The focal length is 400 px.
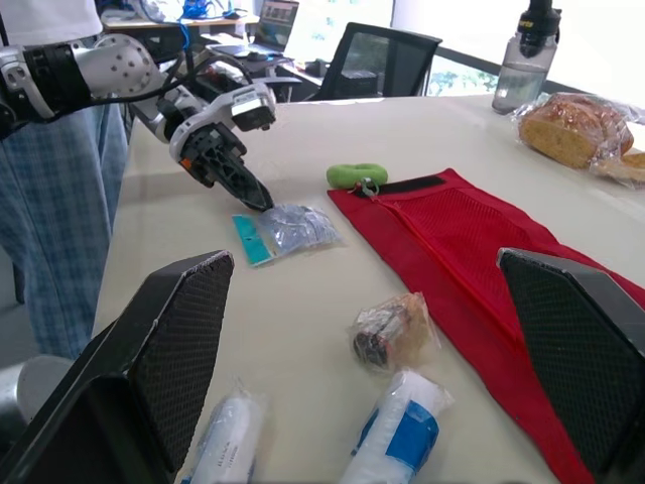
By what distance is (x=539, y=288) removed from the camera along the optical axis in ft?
0.277

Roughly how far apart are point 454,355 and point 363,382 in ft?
0.232

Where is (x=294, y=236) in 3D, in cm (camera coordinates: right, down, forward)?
(-3.0, -0.6, 39.4)

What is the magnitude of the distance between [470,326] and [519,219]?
173mm

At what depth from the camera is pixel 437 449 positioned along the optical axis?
0.733 feet

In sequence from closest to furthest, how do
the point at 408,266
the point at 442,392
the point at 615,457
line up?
the point at 615,457 → the point at 442,392 → the point at 408,266

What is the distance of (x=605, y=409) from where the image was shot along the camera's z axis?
0.064 m

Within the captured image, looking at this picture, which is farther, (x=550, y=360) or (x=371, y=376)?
(x=371, y=376)

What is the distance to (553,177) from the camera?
530 mm

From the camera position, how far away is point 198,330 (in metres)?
0.078

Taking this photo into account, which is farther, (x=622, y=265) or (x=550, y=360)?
(x=622, y=265)

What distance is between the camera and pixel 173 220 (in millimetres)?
407

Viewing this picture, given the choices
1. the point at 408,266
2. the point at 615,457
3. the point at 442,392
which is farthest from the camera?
the point at 408,266

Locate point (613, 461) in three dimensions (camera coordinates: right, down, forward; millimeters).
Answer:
(48, 36, 64)

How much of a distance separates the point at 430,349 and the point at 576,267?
21.8 cm

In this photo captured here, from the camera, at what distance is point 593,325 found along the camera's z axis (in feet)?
0.218

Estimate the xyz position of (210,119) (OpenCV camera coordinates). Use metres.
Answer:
(-0.114, -0.123, 0.389)

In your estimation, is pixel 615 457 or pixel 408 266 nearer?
pixel 615 457

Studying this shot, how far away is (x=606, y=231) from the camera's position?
1.372ft

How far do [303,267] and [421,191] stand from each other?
0.644 feet

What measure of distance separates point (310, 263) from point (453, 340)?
14.1 centimetres

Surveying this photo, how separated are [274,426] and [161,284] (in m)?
0.188

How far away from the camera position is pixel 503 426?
0.237 meters
